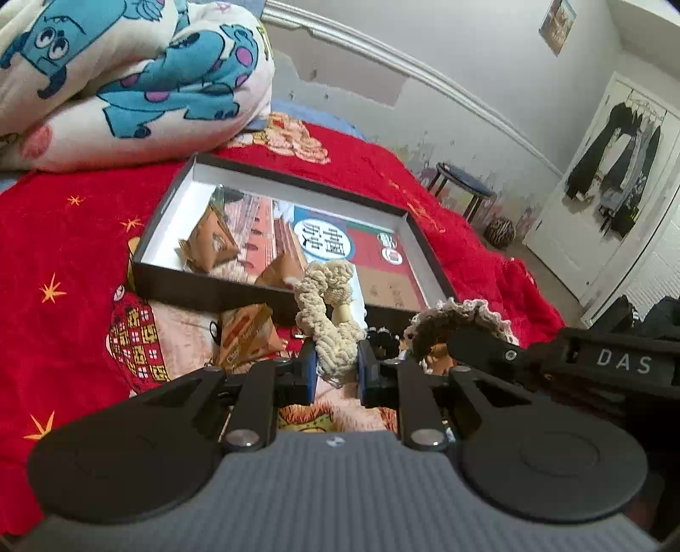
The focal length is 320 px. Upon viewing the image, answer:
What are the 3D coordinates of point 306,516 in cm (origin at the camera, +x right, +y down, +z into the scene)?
(-0.5, 3.9, 3.9)

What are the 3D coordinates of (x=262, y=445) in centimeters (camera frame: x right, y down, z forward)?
(-1.5, 3.7, 5.8)

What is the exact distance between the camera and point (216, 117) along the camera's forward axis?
39.4 cm

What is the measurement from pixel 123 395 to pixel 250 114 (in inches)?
18.15

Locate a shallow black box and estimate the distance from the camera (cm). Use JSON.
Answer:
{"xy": [272, 292], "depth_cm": 24.3}

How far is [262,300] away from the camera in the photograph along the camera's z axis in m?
0.247

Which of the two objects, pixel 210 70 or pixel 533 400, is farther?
pixel 210 70

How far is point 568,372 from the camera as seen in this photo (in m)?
0.084

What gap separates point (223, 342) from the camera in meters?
0.225

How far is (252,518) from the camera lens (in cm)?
3.8

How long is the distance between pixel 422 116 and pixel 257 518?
166.4 centimetres

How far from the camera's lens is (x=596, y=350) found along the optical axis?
80 mm

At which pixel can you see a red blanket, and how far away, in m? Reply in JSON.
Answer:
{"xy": [63, 237], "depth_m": 0.216}

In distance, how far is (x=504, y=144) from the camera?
1759 millimetres

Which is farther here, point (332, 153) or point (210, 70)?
point (332, 153)

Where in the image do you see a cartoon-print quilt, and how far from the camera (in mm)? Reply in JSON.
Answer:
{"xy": [127, 71], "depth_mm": 301}

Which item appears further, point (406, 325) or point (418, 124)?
point (418, 124)

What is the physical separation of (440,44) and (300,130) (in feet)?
3.422

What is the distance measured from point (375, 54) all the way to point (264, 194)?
1118 millimetres

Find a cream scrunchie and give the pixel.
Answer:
[327, 306]

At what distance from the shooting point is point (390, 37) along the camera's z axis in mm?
1081
